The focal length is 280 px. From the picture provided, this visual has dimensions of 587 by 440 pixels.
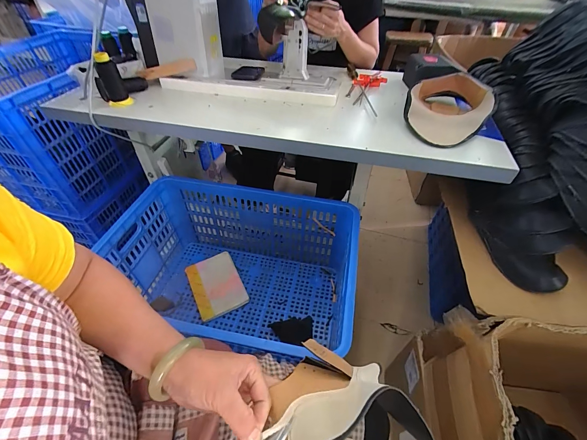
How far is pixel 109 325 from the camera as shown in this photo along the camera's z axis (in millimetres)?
310

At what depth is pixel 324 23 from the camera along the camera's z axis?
78.0 cm

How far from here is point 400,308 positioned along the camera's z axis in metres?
1.139

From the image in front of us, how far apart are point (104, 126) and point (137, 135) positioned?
16.2 centimetres

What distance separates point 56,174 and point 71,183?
2.25 inches

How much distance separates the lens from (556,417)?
88.6cm

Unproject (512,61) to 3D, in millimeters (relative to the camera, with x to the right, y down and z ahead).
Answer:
(652, -471, 822)

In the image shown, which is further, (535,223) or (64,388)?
(535,223)

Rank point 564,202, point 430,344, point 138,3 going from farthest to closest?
point 138,3, point 430,344, point 564,202

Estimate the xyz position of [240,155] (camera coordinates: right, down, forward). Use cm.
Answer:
(-33.2, -39.8, 171.6)

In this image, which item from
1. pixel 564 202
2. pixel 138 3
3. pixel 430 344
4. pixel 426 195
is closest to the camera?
pixel 564 202

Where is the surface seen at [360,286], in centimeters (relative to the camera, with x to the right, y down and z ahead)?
(29.7, 29.5, 122.8)

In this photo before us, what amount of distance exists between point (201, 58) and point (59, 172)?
0.578 m

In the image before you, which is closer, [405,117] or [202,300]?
[405,117]

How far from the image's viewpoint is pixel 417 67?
804 millimetres

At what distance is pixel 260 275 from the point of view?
92.4 cm

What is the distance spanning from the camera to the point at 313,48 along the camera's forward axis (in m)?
1.058

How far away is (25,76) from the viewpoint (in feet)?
3.741

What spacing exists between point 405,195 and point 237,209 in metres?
1.070

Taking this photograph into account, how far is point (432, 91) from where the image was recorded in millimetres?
720

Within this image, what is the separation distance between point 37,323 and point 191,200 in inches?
27.43

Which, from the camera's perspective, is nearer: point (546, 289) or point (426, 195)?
point (546, 289)

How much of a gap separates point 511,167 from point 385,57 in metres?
1.824
